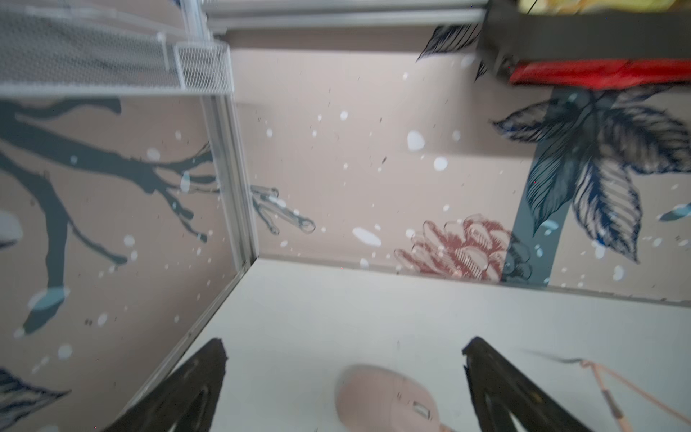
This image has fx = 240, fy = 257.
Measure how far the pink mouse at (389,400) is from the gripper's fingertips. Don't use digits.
Eight inches.
